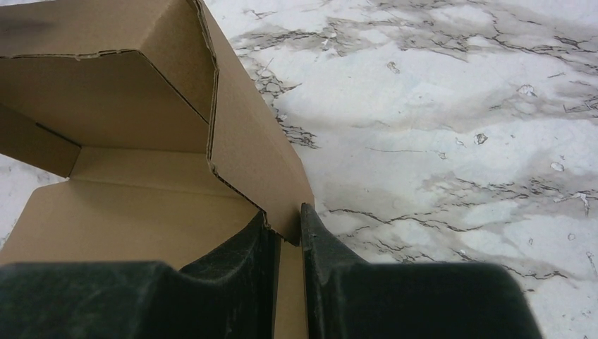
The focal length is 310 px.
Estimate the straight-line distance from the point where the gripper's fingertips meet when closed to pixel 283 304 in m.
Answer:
0.061

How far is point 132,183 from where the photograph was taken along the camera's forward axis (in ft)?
0.727

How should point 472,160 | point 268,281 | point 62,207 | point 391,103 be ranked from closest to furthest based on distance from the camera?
point 268,281, point 472,160, point 391,103, point 62,207

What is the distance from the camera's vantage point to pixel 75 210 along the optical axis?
9.02 inches

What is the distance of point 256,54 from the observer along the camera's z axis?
0.262 metres

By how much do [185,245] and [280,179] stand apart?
0.333 ft

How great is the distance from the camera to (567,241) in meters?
0.155

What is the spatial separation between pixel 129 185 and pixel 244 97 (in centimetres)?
15.5

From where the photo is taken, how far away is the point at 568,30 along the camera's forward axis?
202 mm

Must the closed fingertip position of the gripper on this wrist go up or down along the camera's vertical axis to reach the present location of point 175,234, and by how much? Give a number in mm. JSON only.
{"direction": "down", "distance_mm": 22}

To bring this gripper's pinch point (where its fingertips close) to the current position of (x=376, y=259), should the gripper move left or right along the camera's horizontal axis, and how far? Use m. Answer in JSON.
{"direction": "right", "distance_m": 0.049}

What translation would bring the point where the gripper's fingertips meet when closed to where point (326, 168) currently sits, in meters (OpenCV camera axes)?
(0.022, -0.021, 0.055)

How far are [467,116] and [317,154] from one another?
99 millimetres

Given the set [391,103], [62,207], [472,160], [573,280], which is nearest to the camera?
[573,280]

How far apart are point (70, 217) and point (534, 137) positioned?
321 mm

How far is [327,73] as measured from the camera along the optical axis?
0.236 meters

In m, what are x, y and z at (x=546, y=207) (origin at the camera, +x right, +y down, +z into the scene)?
(0.133, 0.019, 0.164)

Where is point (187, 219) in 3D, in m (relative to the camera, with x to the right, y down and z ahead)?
(-0.075, 0.032, 0.202)

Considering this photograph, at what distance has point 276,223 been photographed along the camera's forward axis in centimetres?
11.9

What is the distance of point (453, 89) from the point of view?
20.5cm

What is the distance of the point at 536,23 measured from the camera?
0.210 m

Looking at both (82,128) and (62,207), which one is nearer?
(82,128)

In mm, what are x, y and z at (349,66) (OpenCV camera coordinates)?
(37, -80, 233)

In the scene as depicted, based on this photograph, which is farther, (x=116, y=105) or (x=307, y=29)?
(x=307, y=29)

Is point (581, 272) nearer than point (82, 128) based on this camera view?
Yes

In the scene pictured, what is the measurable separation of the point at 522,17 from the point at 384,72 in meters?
0.103

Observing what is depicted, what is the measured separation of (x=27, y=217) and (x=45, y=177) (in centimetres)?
4.0
